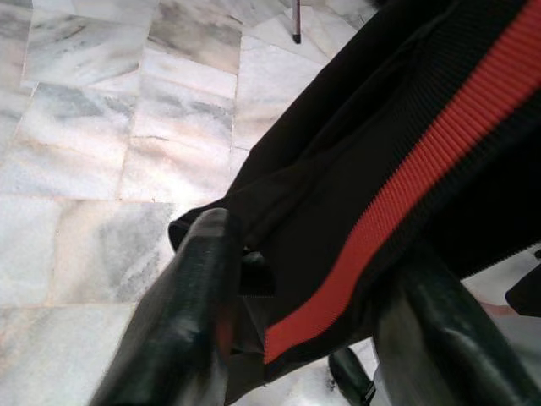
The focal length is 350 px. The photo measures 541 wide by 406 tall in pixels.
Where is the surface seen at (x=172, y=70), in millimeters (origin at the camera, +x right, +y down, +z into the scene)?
(-319, -410, 1056)

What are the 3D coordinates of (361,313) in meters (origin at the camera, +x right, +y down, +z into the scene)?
(0.019, 0.025, 0.076)

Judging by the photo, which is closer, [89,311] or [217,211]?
[217,211]

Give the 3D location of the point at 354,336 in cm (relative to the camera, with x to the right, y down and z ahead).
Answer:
(2.0, 3.3, 8.4)

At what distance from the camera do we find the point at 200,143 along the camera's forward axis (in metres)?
0.955

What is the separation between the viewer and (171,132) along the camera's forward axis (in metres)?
0.949

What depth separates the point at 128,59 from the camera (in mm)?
1038

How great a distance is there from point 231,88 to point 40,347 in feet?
2.728

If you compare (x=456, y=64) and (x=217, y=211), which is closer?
(x=456, y=64)

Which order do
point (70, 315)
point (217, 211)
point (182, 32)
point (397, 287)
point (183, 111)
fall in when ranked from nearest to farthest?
point (397, 287), point (217, 211), point (70, 315), point (183, 111), point (182, 32)

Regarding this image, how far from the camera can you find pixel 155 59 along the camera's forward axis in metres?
1.063

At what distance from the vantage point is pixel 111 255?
0.767m

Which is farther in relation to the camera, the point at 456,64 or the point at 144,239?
the point at 144,239

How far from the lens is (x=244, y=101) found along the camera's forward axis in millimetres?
1067

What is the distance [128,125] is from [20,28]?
474mm

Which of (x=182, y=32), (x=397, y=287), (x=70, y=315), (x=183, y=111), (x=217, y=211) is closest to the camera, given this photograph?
(x=397, y=287)

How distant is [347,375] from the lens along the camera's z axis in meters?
0.714

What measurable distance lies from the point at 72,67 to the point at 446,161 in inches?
45.97

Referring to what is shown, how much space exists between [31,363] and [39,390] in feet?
0.170

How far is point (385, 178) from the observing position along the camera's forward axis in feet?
0.244

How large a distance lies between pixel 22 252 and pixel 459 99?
2.908 ft

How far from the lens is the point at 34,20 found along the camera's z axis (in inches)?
40.53

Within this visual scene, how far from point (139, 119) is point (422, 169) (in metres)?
0.992
